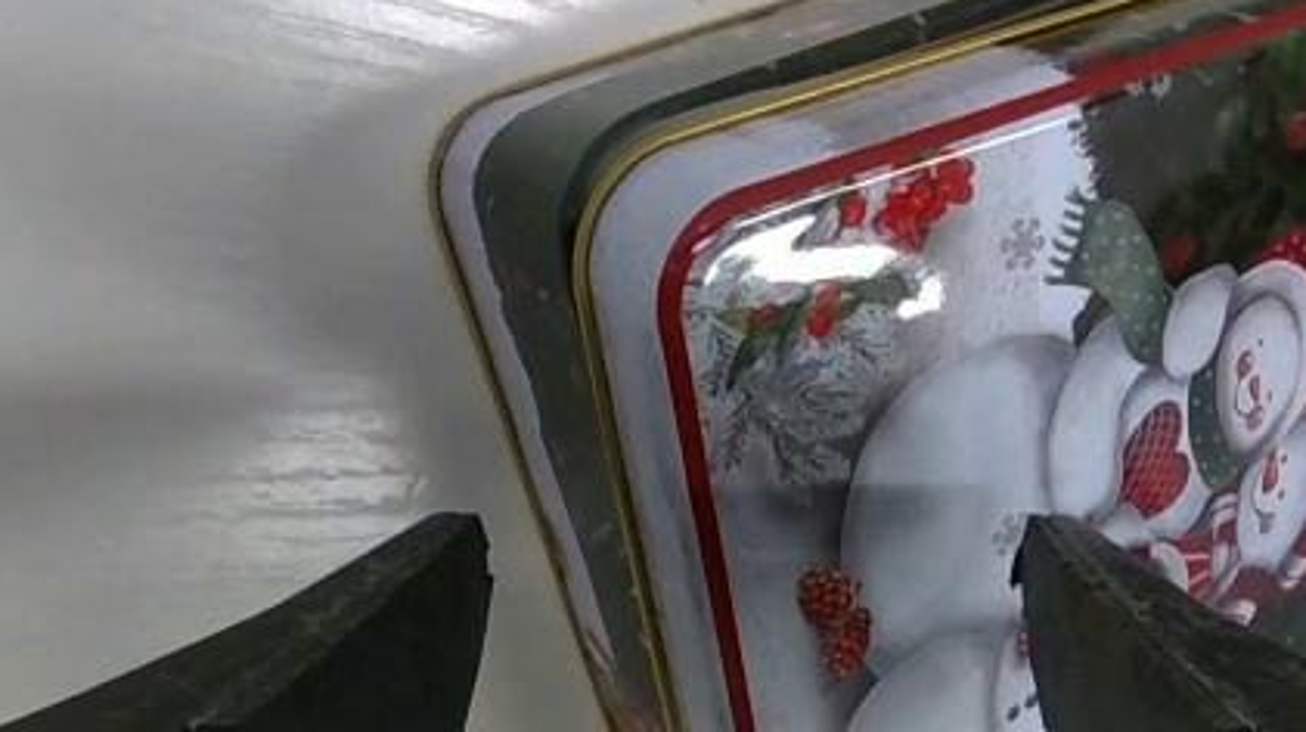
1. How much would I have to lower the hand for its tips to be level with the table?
0.058 m.
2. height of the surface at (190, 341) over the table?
0.000 m.
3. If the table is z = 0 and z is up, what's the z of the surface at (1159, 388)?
0.069 m.
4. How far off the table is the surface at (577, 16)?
0.000 m.
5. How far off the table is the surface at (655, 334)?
0.066 m.
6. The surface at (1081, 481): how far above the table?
0.068 m.
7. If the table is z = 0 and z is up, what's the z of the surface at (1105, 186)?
0.070 m.
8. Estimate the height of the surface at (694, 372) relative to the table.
0.067 m.
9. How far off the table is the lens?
0.172 m.
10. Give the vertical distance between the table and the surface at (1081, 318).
0.069 m.
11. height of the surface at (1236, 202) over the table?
0.072 m.
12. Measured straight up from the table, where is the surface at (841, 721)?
0.066 m.
